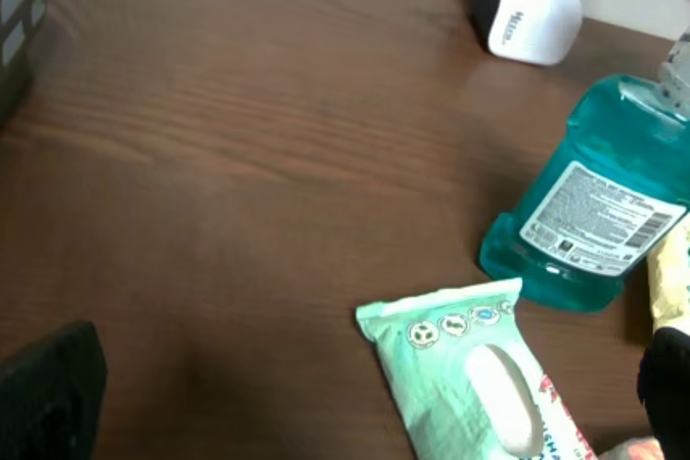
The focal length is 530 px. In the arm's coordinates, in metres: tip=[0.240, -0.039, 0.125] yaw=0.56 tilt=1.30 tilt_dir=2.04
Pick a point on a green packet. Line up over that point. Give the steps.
Green packet: at (484, 414)
Spot straight below the gripper: below the picture
Error right in the picture ≈ 0.073 m
Error up in the picture ≈ 0.038 m
Picture right, in the arm's axes = (cos(yaw), sin(yaw)) = (cos(0.56), sin(0.56)) = (0.847, 0.531)
Picture up, in the arm's axes = (-sin(yaw), cos(yaw)) = (-0.531, 0.847)
Move = error right * picture right + error up * picture up = 0.073 * (0.847, 0.531) + 0.038 * (-0.531, 0.847) = (0.042, 0.071) m
Target = tip + move = (0.240, -0.039) + (0.042, 0.071) = (0.282, 0.032) m
Length of the move = sqrt(0.042^2 + 0.071^2) = 0.082 m
Lined up before the move (within 0.02 m)? 0.082 >= 0.02, so no
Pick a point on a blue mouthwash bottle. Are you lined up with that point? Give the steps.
Blue mouthwash bottle: at (648, 157)
Spot straight below the gripper: below the picture
Error right in the picture ≈ 0.125 m
Error up in the picture ≈ 0.121 m
Picture right, in the arm's axes = (cos(yaw), sin(yaw)) = (cos(0.56), sin(0.56)) = (0.847, 0.531)
Picture up, in the arm's axes = (-sin(yaw), cos(yaw)) = (-0.531, 0.847)
Move = error right * picture right + error up * picture up = 0.125 * (0.847, 0.531) + 0.121 * (-0.531, 0.847) = (0.042, 0.169) m
Target = tip + move = (0.240, -0.039) + (0.042, 0.169) = (0.282, 0.130) m
Length of the move = sqrt(0.042^2 + 0.169^2) = 0.174 m
Lined up (within 0.02 m)? 0.174 >= 0.02, so no
